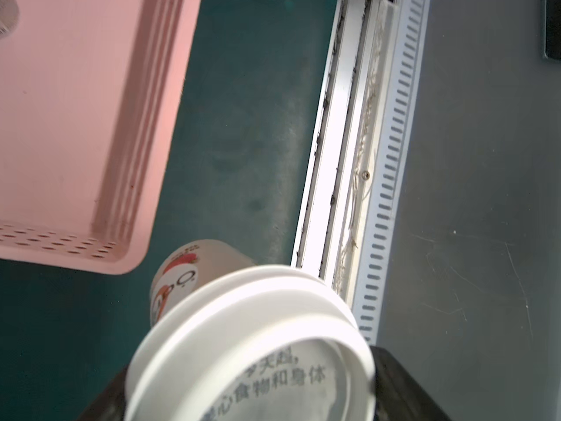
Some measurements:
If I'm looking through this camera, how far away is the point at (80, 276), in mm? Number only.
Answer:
244
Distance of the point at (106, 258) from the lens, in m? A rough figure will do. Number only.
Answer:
0.19
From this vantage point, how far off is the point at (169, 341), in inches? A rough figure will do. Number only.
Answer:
3
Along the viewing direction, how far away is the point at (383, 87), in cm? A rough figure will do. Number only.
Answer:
34
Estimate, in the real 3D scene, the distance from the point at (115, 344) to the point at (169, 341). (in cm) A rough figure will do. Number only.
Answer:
24
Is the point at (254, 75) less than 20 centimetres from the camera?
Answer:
No.
